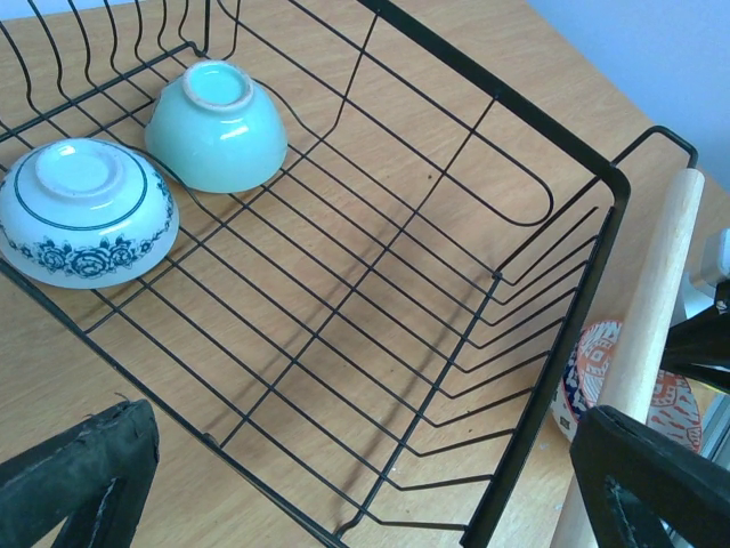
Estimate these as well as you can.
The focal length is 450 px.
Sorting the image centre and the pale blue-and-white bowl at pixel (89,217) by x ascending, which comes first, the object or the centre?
the object
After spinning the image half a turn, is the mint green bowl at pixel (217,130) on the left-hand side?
no
